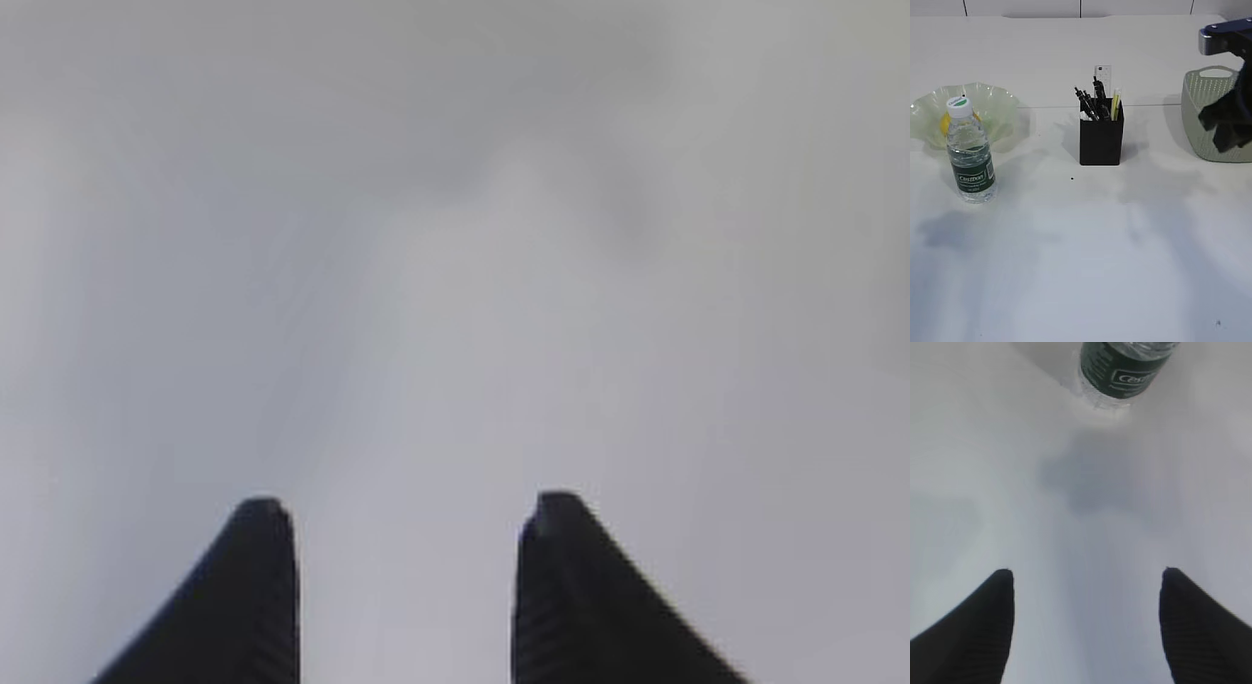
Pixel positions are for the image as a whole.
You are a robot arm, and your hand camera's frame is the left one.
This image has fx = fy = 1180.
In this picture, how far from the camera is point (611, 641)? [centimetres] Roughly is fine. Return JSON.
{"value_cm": 9}
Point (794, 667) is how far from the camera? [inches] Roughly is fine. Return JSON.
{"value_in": 11}
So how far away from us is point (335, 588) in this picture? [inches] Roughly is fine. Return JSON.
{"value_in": 11}
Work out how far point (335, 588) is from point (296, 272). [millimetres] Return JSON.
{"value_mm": 73}
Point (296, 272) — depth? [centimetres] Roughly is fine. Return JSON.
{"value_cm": 27}
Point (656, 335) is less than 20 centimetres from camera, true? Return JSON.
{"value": false}
